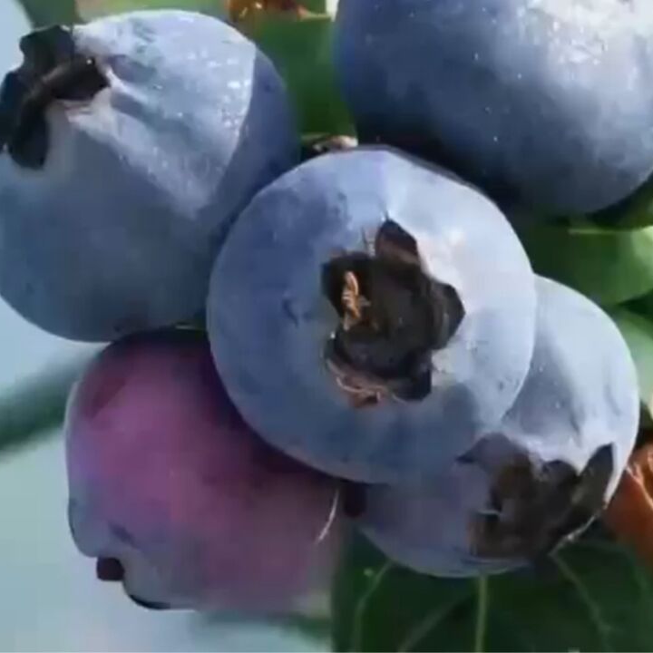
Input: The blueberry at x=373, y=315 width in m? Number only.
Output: 0.016
